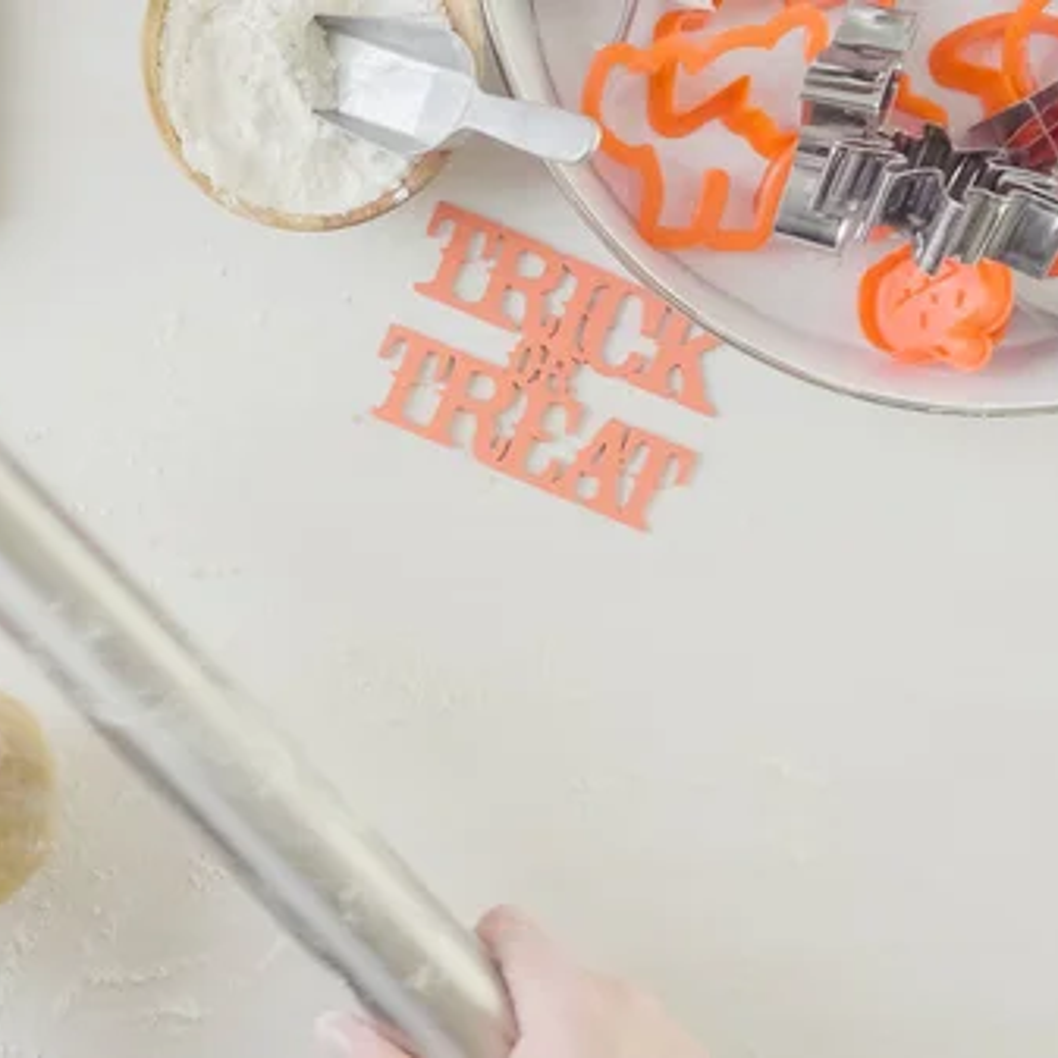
From the camera, how far is the metal scoop at (434, 92)? 35.7 inches
Given 70 inches, is the metal cookie cutter at (946, 202) nearer the camera than that? Yes or no? Yes
For this image, determine the depth of the surface at (808, 130). 36.0 inches
Quick check: how far is the orange cookie cutter at (937, 309) from the ball of cookie dough at (4, 805)? 14.3 inches
